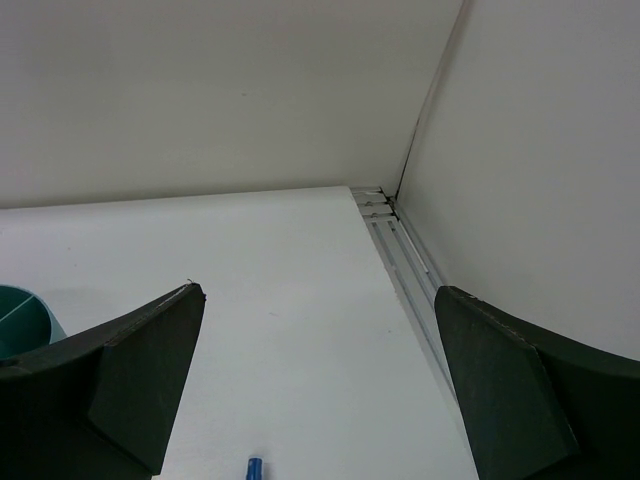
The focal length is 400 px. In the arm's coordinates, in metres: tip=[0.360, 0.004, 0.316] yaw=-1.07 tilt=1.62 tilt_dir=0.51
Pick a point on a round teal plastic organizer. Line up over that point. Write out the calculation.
Round teal plastic organizer: at (30, 327)
Going straight down, the gripper lands: below the image
Offset right in the image ~ -0.256 m
Offset up in the image ~ 0.113 m
Image right, in the arm's axes = (cos(yaw), sin(yaw)) = (cos(-1.07), sin(-1.07)) = (0.480, -0.877)
Image up, in the arm's axes = (-sin(yaw), cos(yaw)) = (0.877, 0.480)
Move = offset right * image right + offset up * image up = -0.256 * (0.480, -0.877) + 0.113 * (0.877, 0.480) = (-0.024, 0.279) m
Target = tip + move = (0.360, 0.004) + (-0.024, 0.279) = (0.336, 0.283) m
Distance to move = sqrt((-0.024)**2 + 0.279**2) = 0.280 m
Already lined up (within 0.02 m)? 0.280 >= 0.02, so no
